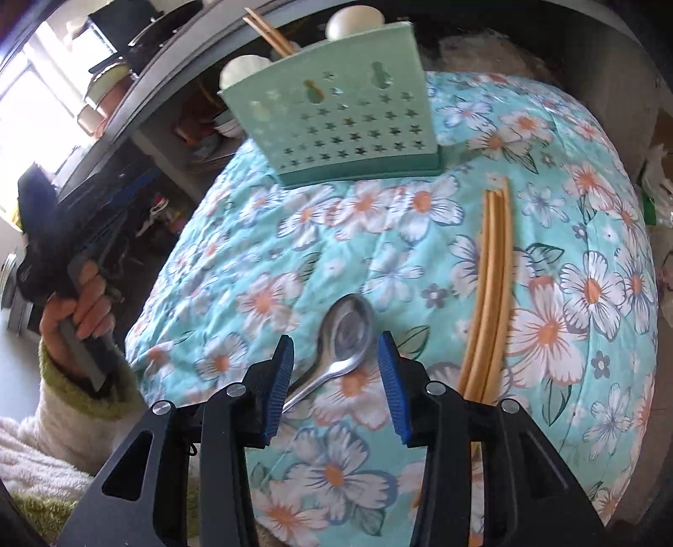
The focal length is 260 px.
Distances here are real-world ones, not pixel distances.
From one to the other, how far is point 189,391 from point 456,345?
0.778 ft

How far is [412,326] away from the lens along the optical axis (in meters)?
0.164

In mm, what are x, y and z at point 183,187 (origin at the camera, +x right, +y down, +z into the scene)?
(-696, -419, 1000)

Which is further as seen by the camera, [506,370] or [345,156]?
[345,156]

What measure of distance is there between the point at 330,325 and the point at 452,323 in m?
0.086

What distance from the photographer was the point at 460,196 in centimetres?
18.5

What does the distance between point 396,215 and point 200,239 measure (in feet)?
0.848

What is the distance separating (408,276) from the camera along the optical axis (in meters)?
0.180

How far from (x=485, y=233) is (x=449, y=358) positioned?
0.308 ft

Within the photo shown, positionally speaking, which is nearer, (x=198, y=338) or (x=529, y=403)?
(x=529, y=403)

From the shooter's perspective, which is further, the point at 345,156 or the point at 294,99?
the point at 345,156

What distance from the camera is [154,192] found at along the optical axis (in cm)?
113.9

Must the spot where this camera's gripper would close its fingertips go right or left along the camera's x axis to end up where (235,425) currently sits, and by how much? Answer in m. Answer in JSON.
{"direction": "left", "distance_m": 0.029}

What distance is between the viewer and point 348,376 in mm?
167

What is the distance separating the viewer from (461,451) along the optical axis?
0.049 meters

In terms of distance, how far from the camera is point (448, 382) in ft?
0.459

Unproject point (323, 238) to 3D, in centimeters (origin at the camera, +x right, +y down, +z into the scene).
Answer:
(-0.9, -3.6, 23.3)

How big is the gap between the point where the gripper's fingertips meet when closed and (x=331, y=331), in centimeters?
5.5

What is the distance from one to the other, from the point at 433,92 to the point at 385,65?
0.661 feet

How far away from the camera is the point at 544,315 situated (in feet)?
0.413

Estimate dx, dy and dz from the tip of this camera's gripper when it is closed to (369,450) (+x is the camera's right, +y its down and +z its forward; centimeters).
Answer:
(2.2, 7.4, 0.9)

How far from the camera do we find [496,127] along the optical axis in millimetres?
203

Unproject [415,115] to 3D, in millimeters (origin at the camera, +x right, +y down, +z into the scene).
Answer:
(67, -133, 175)

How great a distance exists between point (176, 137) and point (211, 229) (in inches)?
34.17

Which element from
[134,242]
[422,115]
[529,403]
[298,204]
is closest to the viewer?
[529,403]

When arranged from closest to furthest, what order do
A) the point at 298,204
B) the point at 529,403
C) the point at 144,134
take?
the point at 529,403
the point at 298,204
the point at 144,134

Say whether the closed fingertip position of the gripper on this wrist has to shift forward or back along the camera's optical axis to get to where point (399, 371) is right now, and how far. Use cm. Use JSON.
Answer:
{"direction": "back", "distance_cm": 4.3}
